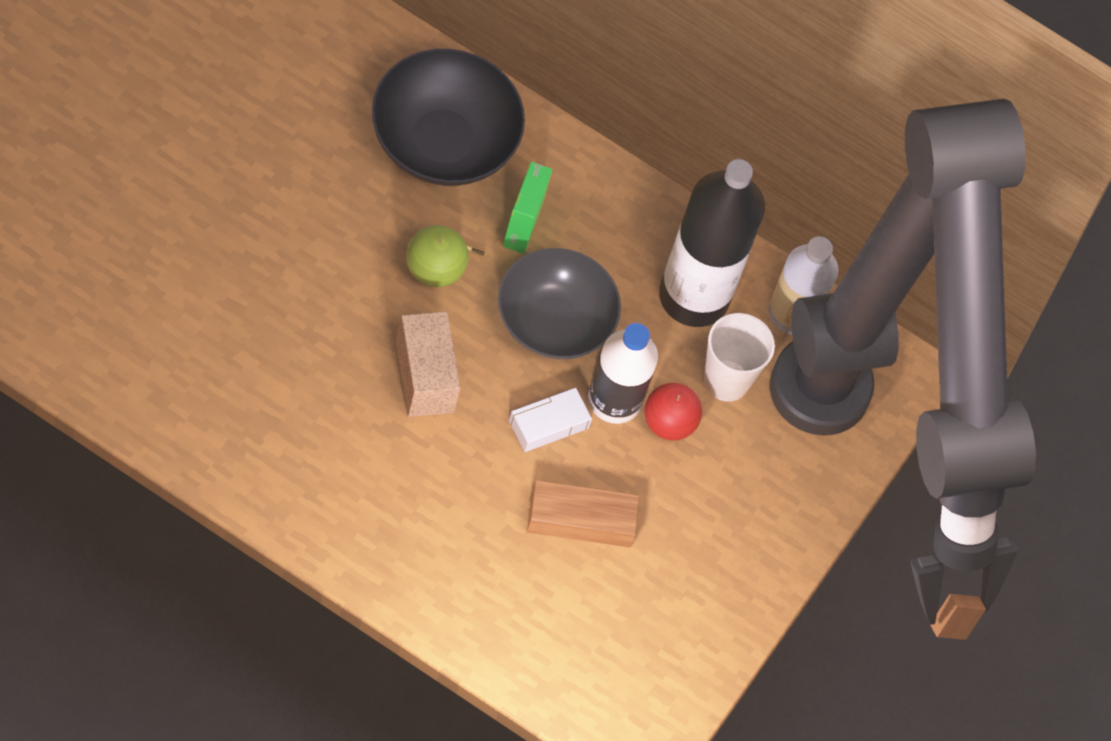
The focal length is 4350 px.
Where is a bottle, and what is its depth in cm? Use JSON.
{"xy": [623, 374], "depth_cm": 507.5}
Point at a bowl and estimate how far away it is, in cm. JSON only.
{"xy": [559, 303], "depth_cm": 524.0}
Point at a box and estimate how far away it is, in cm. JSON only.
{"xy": [527, 207], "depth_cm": 519.0}
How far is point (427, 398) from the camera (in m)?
5.111
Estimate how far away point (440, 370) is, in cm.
510.7
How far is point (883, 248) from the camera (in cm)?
479.8
